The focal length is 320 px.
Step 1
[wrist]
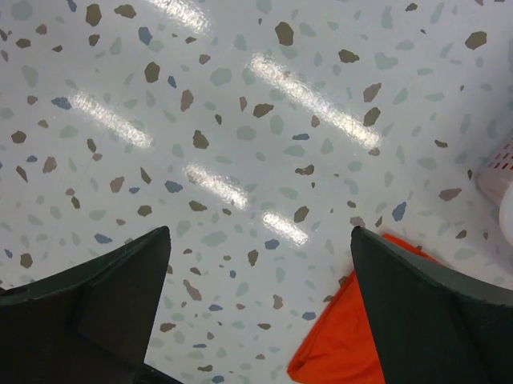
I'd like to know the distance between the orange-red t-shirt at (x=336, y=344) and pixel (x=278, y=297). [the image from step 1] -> About 3.4 in.
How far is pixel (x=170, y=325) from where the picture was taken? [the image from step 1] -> About 14.7 in.
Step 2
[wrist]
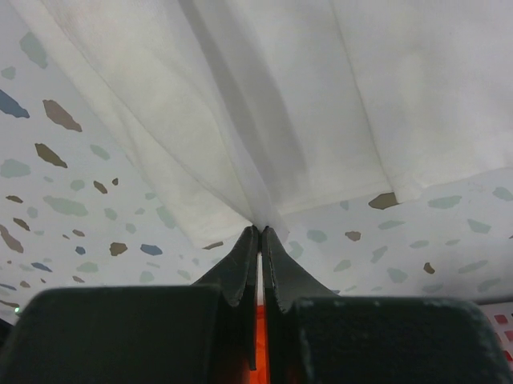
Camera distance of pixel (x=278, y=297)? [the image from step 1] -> About 14.2 in.
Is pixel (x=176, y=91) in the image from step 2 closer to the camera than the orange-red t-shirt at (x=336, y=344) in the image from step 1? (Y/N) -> Y.
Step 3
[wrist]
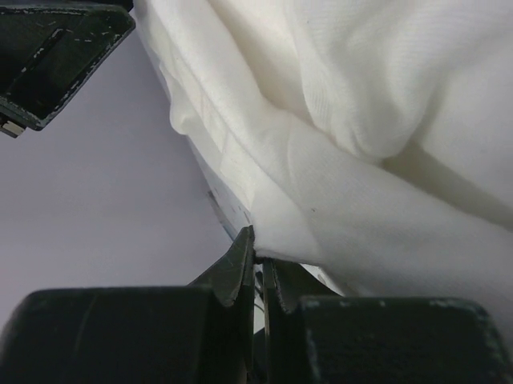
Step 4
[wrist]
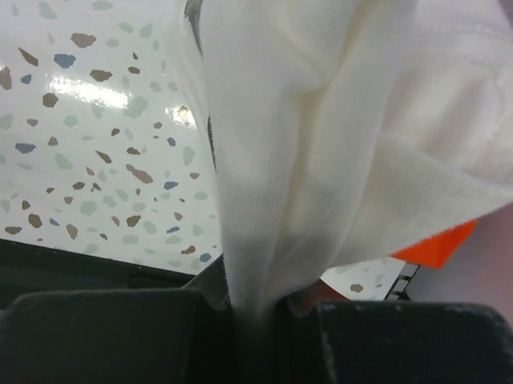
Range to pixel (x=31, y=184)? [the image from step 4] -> About 13.2 in.
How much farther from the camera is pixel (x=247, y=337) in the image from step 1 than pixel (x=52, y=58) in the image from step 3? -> 8.0 in.
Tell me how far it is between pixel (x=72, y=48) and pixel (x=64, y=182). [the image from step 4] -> About 5.4 in.
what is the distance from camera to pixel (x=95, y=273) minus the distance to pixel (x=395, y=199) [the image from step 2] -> About 2.8 in.
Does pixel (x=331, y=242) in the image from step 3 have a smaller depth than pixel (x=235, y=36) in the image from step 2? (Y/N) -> Y.
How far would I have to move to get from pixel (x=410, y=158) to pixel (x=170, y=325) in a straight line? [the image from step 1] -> About 12.9 in.
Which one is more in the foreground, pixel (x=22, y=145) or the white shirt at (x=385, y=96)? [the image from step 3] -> The white shirt at (x=385, y=96).
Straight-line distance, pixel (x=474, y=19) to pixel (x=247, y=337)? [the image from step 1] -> About 15.7 in.
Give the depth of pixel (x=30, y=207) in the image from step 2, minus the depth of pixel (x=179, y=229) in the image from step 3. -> -15.3 in.
